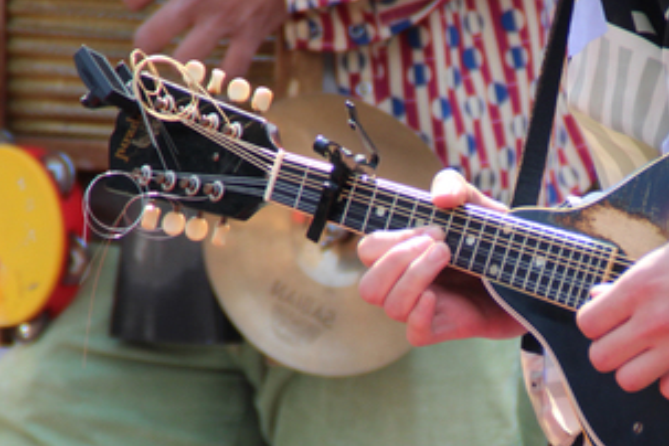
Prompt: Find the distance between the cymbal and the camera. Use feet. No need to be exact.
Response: Roughly 5 feet from the viewpoint.

